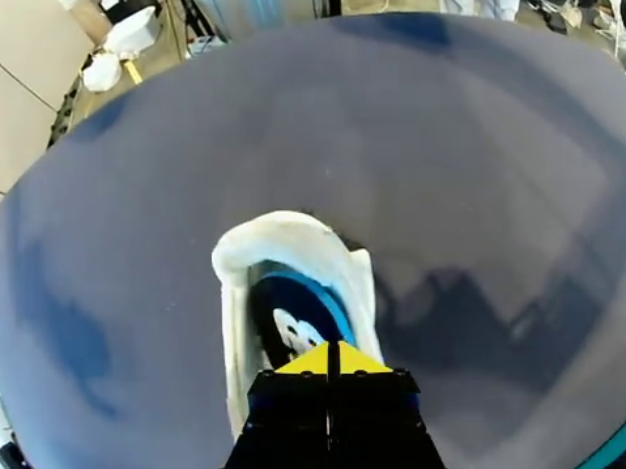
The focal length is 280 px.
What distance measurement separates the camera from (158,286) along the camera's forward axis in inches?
8.86

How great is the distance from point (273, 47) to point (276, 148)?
0.15 m

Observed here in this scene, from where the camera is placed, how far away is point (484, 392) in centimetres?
17.1

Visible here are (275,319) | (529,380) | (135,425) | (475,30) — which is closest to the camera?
(275,319)

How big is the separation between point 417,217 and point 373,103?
117 mm

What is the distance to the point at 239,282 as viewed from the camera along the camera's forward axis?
12.4 centimetres

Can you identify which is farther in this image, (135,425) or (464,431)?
(135,425)

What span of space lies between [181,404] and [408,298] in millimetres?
224

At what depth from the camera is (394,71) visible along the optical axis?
244 millimetres

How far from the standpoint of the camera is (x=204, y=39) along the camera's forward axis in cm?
79.8

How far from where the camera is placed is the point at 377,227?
0.697 feet

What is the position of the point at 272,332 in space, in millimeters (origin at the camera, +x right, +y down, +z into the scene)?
(-21, 49, 131)

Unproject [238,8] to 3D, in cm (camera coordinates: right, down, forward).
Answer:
(-17.6, -49.5, 44.1)

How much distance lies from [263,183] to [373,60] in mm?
179

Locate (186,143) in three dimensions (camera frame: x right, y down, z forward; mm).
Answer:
(-132, -94, 254)

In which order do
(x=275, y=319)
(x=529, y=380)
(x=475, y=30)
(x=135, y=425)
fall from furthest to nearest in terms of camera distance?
(x=475, y=30) → (x=135, y=425) → (x=529, y=380) → (x=275, y=319)

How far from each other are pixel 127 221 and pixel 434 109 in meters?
0.33

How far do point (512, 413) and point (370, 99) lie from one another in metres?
0.33

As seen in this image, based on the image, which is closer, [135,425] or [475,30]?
[135,425]

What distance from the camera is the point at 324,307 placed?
112 mm

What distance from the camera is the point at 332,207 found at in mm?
220

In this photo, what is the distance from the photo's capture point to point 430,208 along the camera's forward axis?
210mm

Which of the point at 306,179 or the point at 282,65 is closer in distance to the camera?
the point at 306,179
